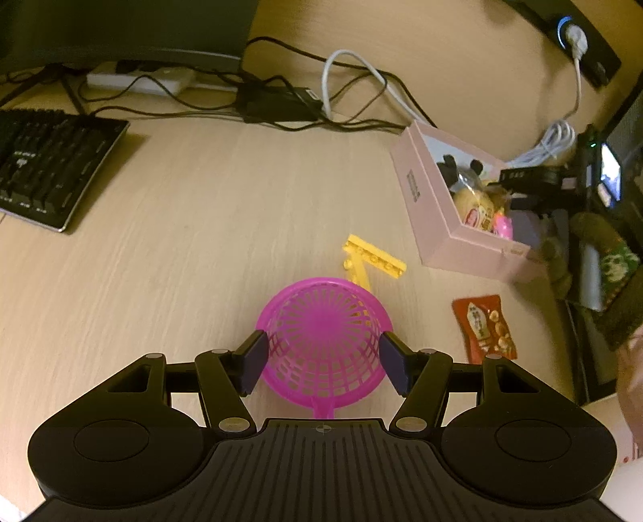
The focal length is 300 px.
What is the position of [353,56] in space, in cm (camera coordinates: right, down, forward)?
(3.9, -28.2, 35.3)

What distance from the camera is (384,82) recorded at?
384 mm

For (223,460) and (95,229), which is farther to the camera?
(95,229)

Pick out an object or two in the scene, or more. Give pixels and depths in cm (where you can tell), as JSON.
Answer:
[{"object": "red snack packet", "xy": [484, 327], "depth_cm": 28.9}, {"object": "power strip", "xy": [142, 83], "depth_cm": 31.2}, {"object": "pink mesh basket", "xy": [321, 330]}, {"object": "black keyboard", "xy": [48, 169]}]

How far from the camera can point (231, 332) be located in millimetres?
206

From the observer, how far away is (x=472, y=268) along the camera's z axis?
0.33 meters

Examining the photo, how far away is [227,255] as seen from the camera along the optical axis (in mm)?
240

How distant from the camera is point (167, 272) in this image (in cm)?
21.2

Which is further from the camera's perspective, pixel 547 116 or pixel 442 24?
pixel 547 116

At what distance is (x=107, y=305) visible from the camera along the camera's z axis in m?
0.18

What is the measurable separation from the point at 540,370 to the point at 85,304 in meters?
0.49

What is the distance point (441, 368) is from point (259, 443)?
0.193ft

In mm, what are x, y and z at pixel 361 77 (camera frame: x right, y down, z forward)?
(54, -269, 389)

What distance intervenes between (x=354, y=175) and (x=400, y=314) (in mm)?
177

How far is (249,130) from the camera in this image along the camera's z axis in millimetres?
339

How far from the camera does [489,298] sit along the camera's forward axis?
31.5cm

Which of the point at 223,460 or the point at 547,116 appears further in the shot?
the point at 547,116

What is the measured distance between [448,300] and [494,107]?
1.113 ft
